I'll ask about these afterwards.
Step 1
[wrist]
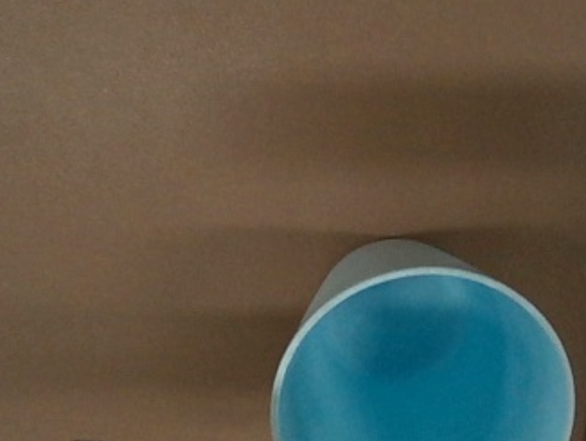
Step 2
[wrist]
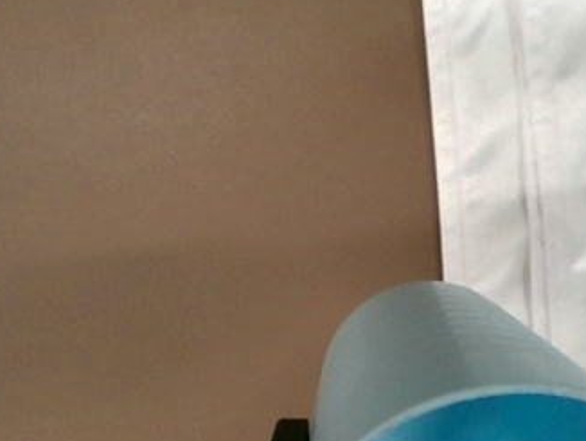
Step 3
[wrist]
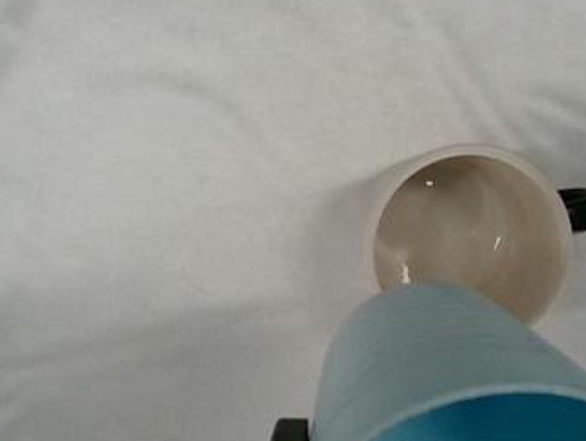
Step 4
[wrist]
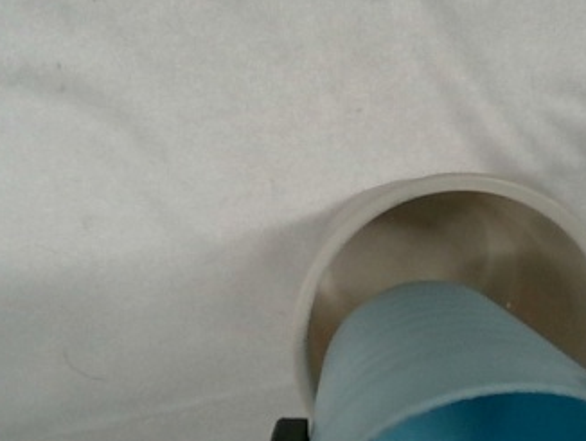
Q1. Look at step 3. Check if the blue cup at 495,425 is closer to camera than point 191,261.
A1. Yep

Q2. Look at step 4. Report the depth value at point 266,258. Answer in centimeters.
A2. 28 centimetres

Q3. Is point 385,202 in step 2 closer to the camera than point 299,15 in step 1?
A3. Nope

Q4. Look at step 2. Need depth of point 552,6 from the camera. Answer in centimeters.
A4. 30 centimetres

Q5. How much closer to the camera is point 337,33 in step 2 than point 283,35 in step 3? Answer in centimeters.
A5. 6 centimetres

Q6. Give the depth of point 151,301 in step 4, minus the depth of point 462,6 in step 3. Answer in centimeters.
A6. -10 centimetres

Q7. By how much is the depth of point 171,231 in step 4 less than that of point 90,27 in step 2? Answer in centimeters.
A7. 5 centimetres

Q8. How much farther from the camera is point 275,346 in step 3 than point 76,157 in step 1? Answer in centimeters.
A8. 15 centimetres

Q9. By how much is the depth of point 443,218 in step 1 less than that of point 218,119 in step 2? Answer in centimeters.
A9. 9 centimetres

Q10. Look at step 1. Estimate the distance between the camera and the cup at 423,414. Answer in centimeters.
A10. 24 centimetres

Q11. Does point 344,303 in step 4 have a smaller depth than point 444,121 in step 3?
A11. Yep

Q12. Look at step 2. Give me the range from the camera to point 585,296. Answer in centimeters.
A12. 33 centimetres

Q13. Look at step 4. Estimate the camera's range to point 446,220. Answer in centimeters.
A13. 26 centimetres

